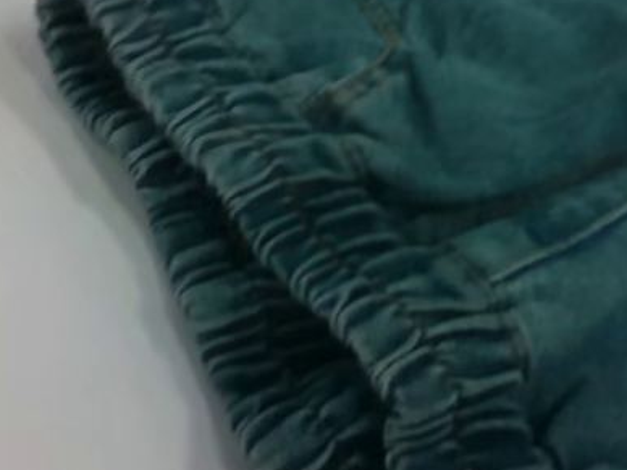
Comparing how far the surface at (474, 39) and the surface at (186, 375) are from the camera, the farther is the surface at (474, 39).
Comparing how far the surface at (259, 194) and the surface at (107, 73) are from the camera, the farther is the surface at (107, 73).
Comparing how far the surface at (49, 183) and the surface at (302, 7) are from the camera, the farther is the surface at (302, 7).
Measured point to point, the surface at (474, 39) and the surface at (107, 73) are 115 mm apart.
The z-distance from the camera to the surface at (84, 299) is 230 mm.
